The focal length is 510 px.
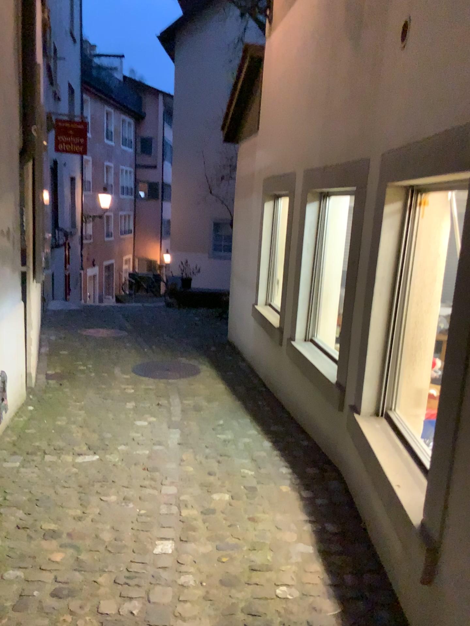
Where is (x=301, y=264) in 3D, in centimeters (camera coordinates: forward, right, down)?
(409, 53, -33)

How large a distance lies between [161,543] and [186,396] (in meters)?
2.11

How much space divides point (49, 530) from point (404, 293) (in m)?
1.99

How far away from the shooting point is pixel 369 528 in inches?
91.5

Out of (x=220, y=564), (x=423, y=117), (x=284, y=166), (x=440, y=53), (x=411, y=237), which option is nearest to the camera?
(x=440, y=53)

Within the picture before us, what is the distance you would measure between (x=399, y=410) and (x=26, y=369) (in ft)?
9.49

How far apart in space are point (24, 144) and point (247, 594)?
11.0 ft

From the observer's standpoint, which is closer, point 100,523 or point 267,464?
point 100,523

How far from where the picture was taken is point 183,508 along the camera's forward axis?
8.21 ft

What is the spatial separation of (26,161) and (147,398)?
2037 millimetres

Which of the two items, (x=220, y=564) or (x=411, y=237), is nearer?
(x=220, y=564)

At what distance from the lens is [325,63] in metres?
3.40

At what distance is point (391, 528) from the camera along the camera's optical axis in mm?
1989

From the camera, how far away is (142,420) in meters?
3.70

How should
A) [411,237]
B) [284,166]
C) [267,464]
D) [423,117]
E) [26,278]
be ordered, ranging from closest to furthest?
1. [423,117]
2. [411,237]
3. [267,464]
4. [26,278]
5. [284,166]

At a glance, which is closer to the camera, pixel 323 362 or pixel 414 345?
pixel 414 345

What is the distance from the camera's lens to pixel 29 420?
354cm

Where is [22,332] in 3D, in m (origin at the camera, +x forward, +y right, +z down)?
(3.93, -1.62, 0.20)

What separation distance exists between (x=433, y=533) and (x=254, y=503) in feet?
3.69

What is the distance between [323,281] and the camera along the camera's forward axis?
376cm

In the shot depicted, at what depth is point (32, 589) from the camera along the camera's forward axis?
6.22 ft

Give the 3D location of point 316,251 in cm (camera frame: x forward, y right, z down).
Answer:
(392, 62, -41)

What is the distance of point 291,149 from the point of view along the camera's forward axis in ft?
13.8
